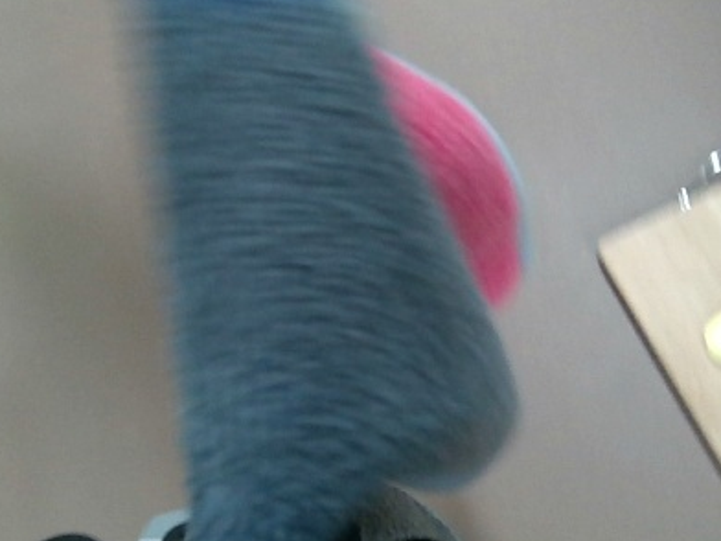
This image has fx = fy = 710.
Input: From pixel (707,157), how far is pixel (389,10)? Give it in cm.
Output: 28.1 cm
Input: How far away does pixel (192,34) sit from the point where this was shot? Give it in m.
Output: 0.148 m
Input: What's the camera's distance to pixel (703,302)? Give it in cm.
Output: 46.1 cm
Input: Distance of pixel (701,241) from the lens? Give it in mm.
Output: 473 mm
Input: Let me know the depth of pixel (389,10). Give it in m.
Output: 0.606 m
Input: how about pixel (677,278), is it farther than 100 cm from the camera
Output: no
